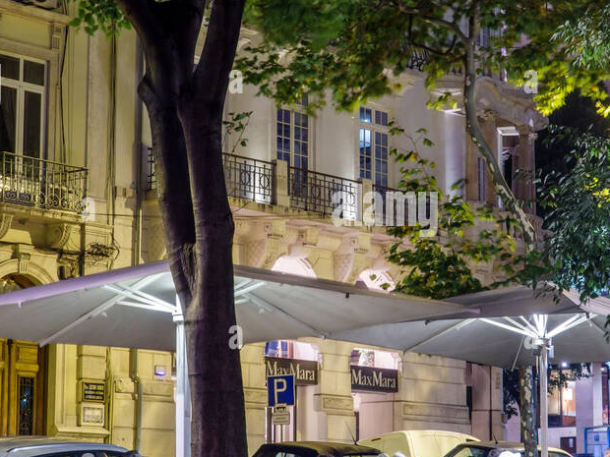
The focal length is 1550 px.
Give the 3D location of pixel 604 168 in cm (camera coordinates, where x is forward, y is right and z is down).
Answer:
(1909, 372, -75)

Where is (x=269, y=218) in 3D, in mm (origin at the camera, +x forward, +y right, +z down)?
(34408, -792, -217)

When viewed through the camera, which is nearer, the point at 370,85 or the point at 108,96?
the point at 370,85

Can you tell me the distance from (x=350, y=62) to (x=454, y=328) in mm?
7352

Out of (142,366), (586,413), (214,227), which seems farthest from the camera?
(586,413)

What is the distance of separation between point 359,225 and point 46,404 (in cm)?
951

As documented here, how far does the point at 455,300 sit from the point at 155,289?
4988mm

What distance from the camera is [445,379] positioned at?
134 feet

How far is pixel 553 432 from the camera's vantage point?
47.2 metres

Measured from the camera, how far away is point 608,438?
3514cm

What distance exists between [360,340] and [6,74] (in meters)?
13.6

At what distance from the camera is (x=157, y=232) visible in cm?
3249

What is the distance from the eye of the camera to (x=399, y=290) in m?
28.9

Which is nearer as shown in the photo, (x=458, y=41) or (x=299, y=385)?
(x=458, y=41)

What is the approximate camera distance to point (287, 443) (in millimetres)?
27050

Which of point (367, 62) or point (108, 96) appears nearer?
point (367, 62)

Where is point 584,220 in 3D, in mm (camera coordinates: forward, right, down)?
(18357, 3340, -95)

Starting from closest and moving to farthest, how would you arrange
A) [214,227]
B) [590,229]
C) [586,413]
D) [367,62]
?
[214,227]
[590,229]
[367,62]
[586,413]

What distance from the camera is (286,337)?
17.7 meters

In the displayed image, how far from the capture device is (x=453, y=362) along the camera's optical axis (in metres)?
40.7

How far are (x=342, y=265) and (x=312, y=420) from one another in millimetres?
3719

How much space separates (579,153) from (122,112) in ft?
46.0

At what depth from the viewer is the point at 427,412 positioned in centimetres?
3981
